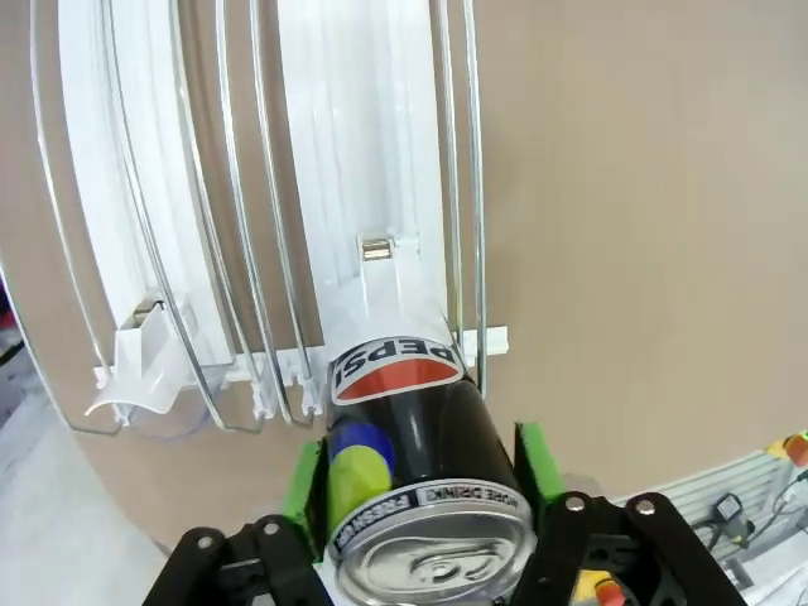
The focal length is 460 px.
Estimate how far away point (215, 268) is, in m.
0.216
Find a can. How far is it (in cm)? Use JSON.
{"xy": [431, 516], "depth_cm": 9.0}
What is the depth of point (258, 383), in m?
0.243
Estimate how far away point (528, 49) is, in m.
0.182
